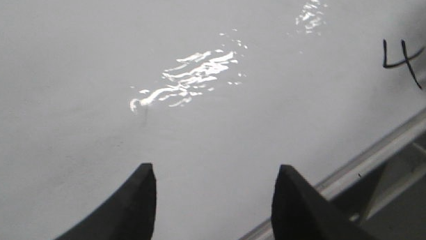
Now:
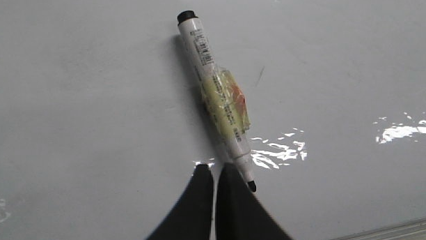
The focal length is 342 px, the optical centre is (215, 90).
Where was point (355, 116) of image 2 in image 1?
[254, 113]
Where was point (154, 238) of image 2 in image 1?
on the gripper
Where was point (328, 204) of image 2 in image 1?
[249, 201]
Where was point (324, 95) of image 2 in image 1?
[221, 105]
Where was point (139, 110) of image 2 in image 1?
[35, 194]
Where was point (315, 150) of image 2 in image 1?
[226, 159]
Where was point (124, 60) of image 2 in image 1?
out of view
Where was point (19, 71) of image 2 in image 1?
out of view
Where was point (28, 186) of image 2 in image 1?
out of view
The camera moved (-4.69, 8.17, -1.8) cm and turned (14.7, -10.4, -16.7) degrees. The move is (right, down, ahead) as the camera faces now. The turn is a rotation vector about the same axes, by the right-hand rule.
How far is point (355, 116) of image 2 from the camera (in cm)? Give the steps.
Match in image 1: (254, 113)
Lens distortion: small
With the camera's turn undone = (254, 113) rotated by (-14.7, 10.4, 16.7) degrees = (300, 227)
Disparity in y = 227 − 116 = 111 px
Pixels from centre = 227 − 90 = 137 px
Depth = (focal length × move down − pixels from centre × move ahead) ÷ disparity = (342 × 8.17 − 137 × (-1.8)) ÷ 111 = (2794.14 − (-246.6)) ÷ 111 = 3040.74 ÷ 111 = 27.4 cm
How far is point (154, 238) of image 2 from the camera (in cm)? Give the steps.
Match in image 1: it moves with the camera, so can't triangulate
Depth by eye ≈ 7.2 cm
